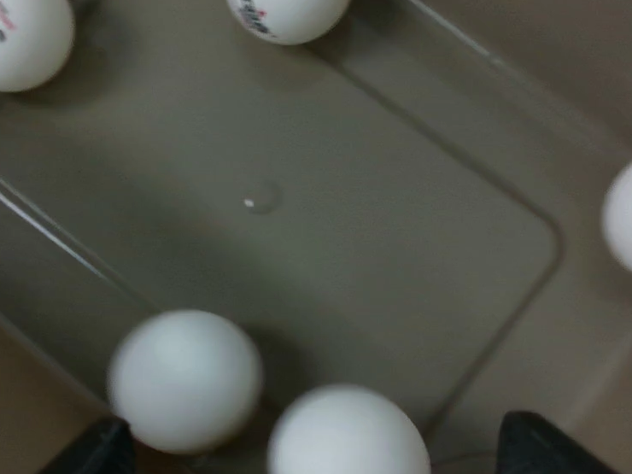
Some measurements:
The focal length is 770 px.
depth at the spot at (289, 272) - 0.246 m
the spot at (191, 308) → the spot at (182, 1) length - 0.107 m
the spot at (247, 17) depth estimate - 0.231 m
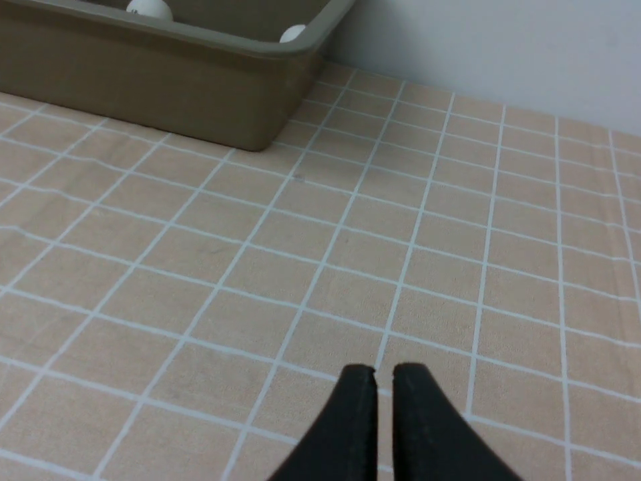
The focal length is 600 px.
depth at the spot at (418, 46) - 0.555 m
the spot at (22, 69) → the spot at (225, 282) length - 0.240 m
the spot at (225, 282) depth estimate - 0.349 m
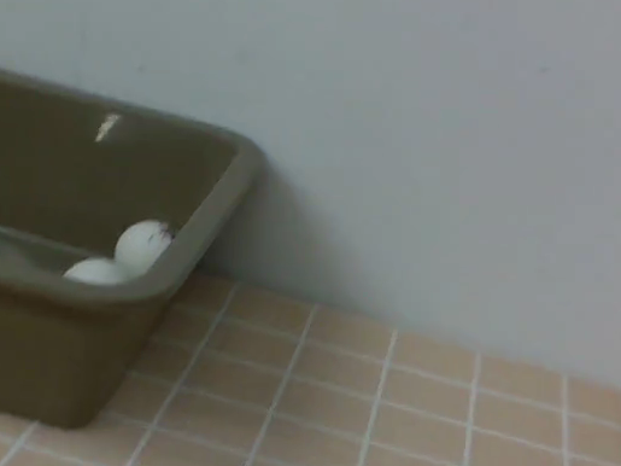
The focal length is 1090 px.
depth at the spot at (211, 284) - 0.641 m
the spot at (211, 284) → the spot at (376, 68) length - 0.160 m
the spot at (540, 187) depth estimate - 0.581 m
